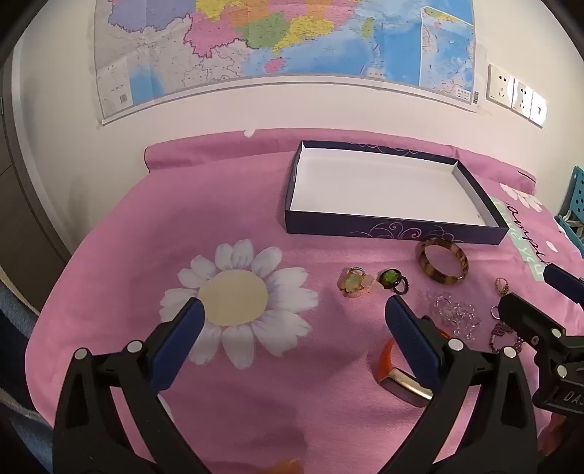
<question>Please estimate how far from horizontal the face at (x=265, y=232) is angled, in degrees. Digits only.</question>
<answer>0</answer>
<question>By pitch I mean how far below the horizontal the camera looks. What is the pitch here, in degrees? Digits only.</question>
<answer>44</answer>
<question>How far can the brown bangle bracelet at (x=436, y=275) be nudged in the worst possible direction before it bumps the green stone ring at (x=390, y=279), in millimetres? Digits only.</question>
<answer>26</answer>
